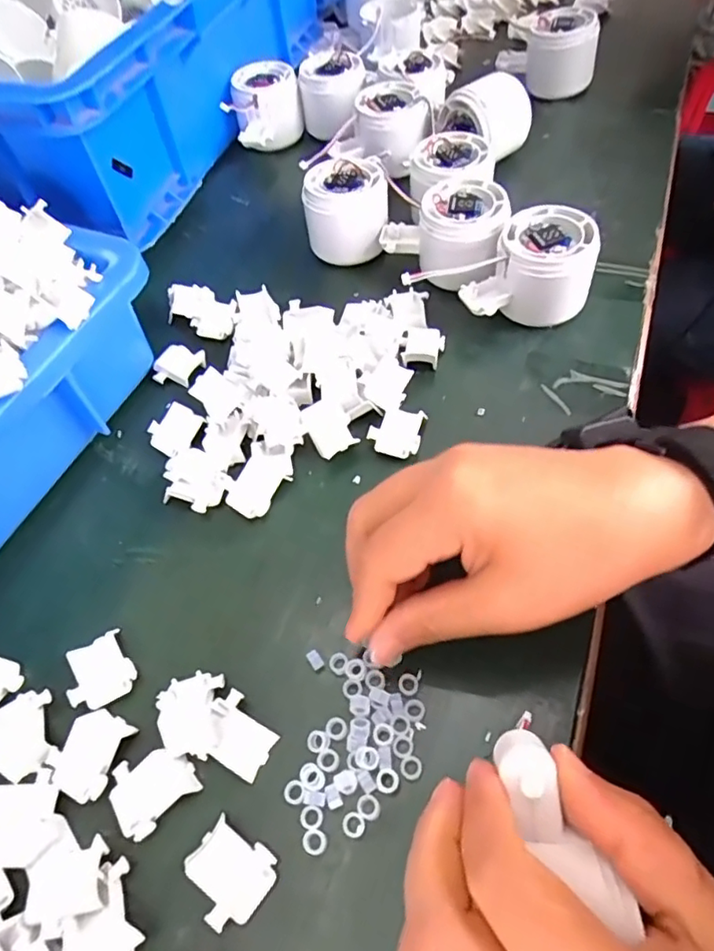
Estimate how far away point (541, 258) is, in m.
0.33
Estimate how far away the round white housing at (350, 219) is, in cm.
41.5
